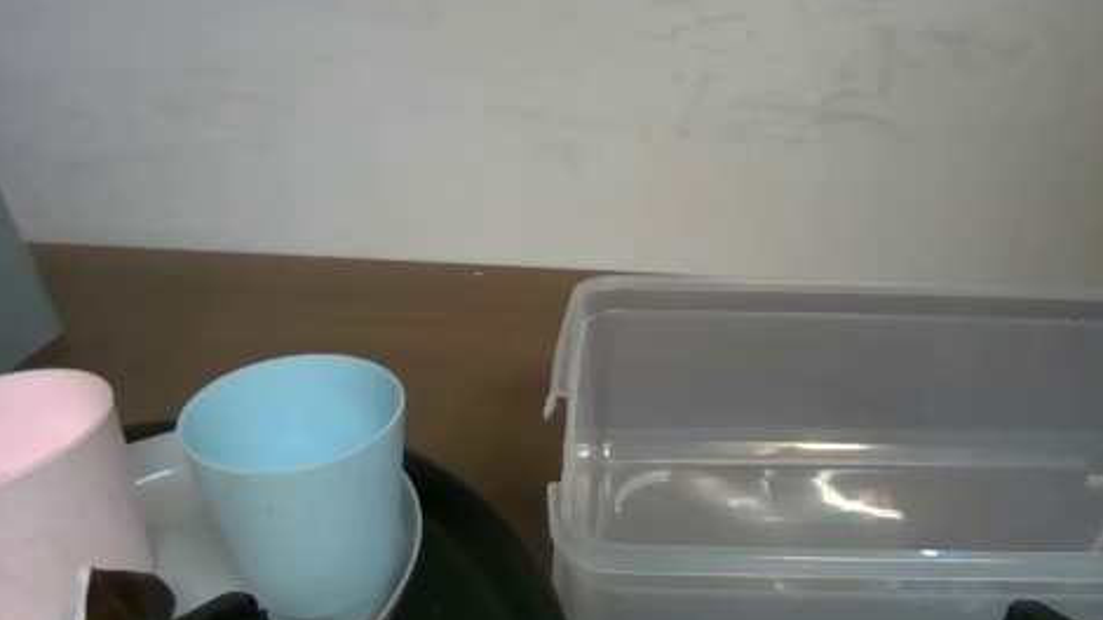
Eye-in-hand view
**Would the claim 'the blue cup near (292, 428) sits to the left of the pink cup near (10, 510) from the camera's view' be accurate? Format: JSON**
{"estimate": "no"}

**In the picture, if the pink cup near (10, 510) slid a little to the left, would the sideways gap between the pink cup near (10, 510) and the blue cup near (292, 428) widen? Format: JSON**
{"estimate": "yes"}

